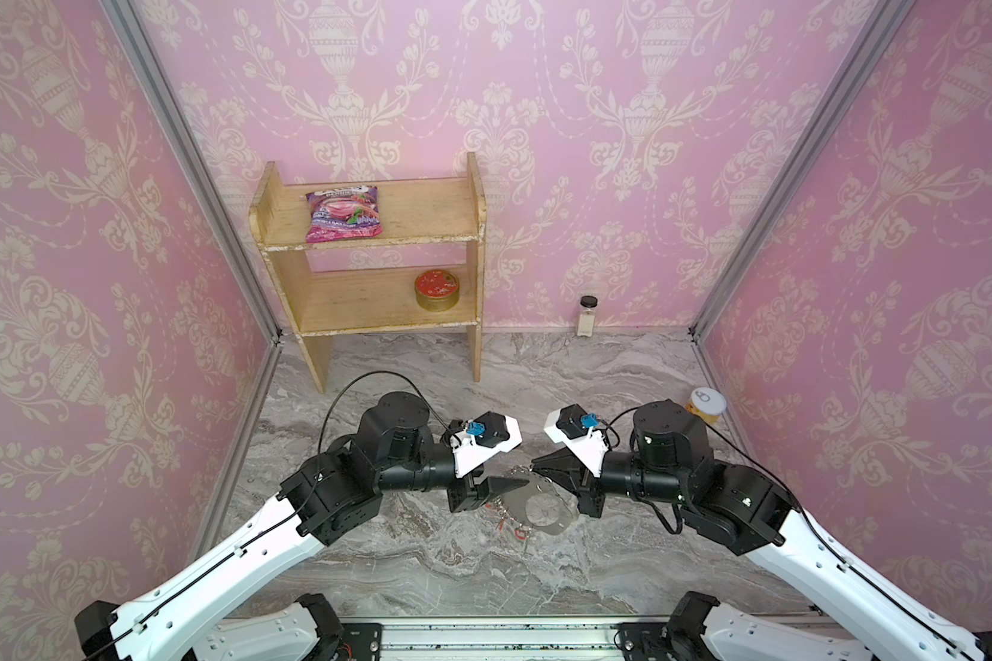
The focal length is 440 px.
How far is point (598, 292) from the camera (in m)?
1.179
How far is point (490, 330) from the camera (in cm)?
126.7
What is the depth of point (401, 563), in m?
0.840
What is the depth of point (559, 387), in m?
1.112
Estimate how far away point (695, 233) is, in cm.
104.6
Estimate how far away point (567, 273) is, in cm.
112.8
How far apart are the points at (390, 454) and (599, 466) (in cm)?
26.4
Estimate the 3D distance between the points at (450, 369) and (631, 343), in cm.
49.9
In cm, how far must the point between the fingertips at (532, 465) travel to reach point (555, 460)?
5.0
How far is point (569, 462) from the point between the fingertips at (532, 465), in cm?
7.6
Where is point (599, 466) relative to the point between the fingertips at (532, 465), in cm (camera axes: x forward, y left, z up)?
-7.9, -7.2, 1.4
